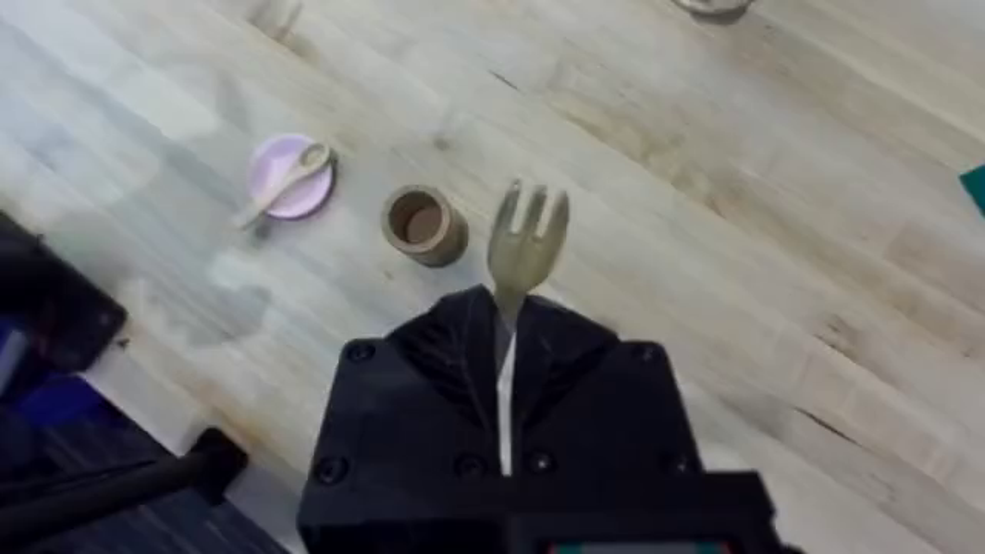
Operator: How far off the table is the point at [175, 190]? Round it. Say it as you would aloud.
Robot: zero centimetres
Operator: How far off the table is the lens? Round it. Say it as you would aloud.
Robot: forty-nine centimetres
